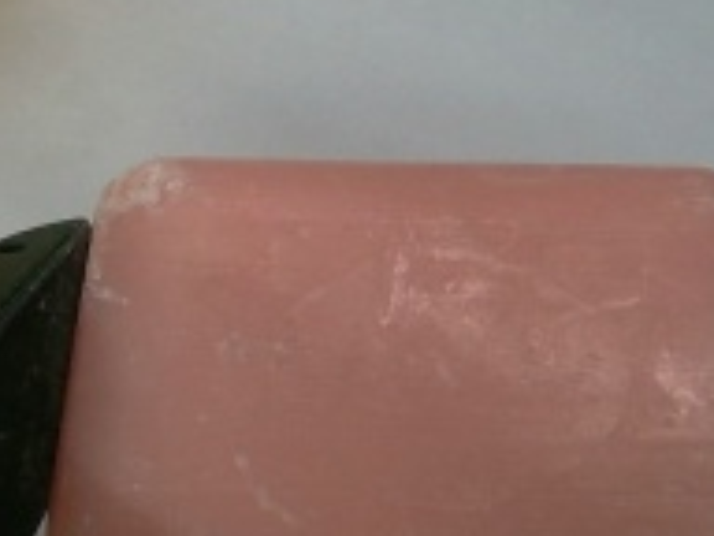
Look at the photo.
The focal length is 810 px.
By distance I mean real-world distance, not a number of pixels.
From point column 1, row 199 to point column 273, row 422 it is 7.6 cm.
Point column 637, row 102 is at a depth of 13.5 cm.
The photo places point column 228, row 392 at a depth of 7.6 cm.
Of point column 273, row 422 and point column 42, row 195, the camera is farther from point column 42, row 195.
The distance from the camera to point column 1, row 199 is 12.7 cm.
As far as I can tell, point column 206, row 42 is 14.0 cm from the camera.
